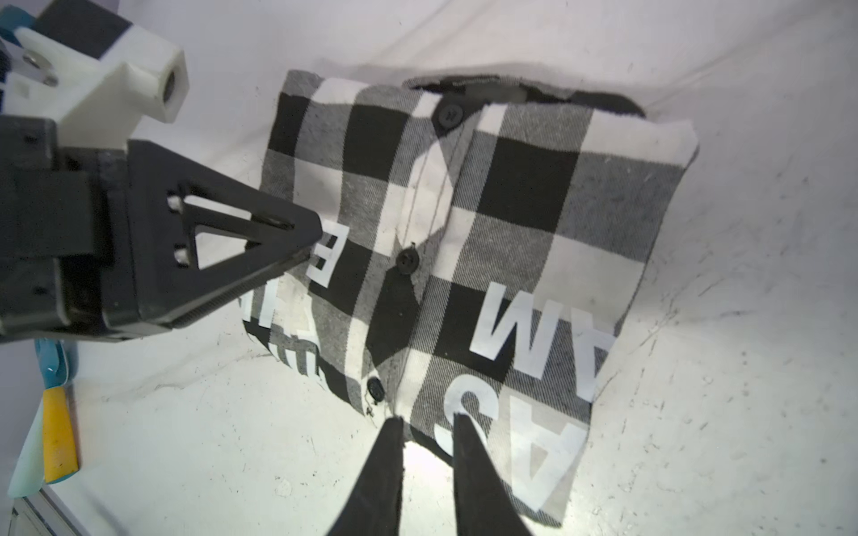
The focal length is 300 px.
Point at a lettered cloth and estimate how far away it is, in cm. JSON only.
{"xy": [523, 194], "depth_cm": 14.3}
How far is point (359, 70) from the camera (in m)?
0.238
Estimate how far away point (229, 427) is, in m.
0.269
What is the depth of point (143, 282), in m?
0.107
